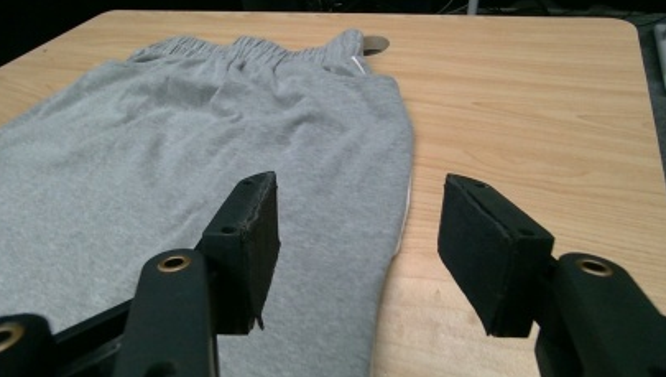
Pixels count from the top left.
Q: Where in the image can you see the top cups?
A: No top cups in view, so I can't say.
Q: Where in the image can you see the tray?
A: I can't see the tray here.
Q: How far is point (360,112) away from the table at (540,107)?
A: Just about 0.142m.
